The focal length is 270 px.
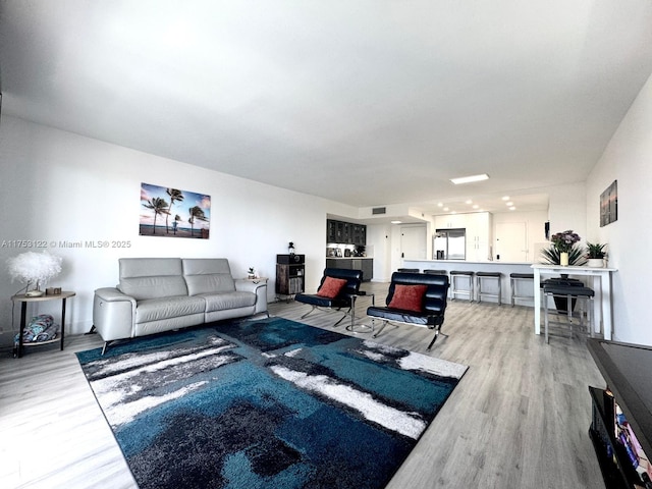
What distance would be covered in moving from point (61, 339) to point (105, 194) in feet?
6.51

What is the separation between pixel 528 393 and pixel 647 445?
178cm

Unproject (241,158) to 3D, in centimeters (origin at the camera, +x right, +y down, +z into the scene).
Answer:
(-136, -140, 441)

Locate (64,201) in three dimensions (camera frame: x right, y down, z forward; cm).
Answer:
(-342, -57, 356)

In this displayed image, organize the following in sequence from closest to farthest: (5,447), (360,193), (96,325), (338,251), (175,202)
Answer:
(5,447), (96,325), (175,202), (360,193), (338,251)

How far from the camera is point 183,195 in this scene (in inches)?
185

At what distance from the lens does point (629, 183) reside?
277 centimetres

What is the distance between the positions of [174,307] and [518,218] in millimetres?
9294

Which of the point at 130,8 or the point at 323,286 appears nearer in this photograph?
the point at 130,8

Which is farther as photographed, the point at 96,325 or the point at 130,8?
the point at 96,325

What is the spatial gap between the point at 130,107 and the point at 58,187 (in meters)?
1.69

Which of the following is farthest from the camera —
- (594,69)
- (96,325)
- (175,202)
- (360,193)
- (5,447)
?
(360,193)

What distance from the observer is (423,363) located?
2836 mm

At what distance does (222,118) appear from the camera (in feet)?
10.1

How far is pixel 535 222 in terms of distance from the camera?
804 centimetres

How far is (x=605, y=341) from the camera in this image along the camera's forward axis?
156 centimetres

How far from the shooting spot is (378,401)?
2.09 metres

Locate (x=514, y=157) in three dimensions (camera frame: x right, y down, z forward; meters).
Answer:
(2.82, -1.30, 4.05)

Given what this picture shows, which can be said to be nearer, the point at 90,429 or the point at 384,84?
the point at 90,429

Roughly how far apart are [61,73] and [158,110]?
0.75m

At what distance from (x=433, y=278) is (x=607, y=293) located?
2117 mm

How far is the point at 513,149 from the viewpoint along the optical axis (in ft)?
12.3

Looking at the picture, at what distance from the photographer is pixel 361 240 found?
1048 cm
